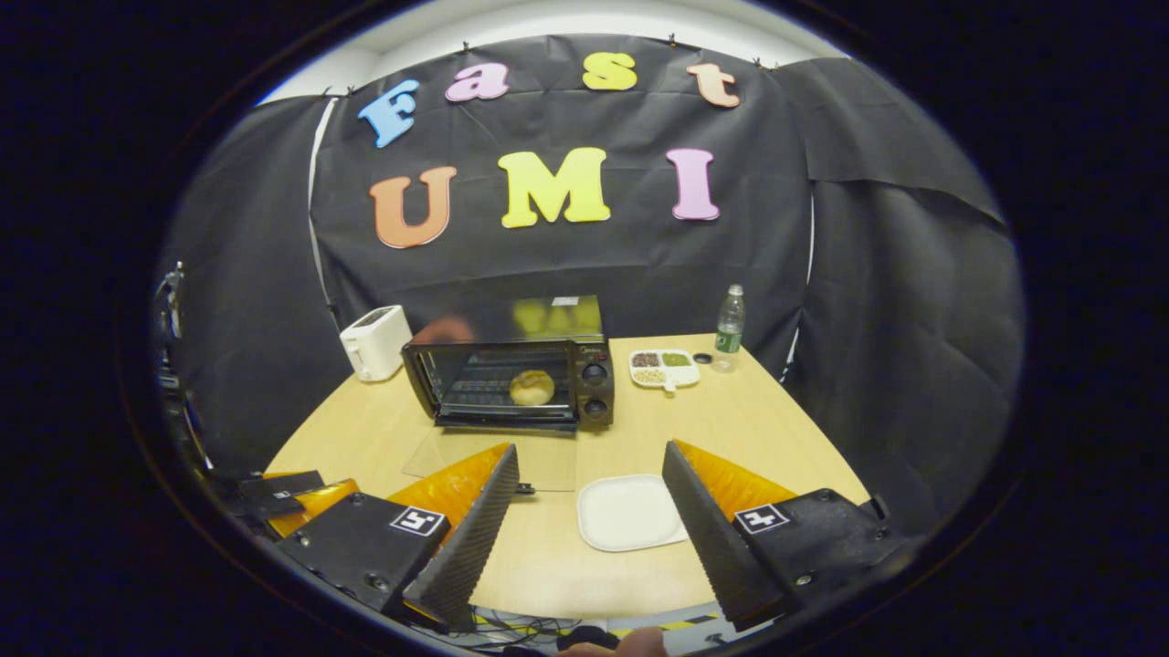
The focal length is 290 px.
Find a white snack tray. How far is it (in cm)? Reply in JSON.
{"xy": [679, 375], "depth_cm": 60.4}
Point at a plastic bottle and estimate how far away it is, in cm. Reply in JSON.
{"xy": [732, 313], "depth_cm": 59.5}
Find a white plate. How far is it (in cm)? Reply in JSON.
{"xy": [626, 514], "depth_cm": 32.2}
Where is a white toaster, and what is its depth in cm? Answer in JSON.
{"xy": [375, 338], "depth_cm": 60.8}
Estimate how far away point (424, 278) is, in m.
0.895
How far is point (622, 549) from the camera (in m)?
0.265
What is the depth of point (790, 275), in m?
0.908
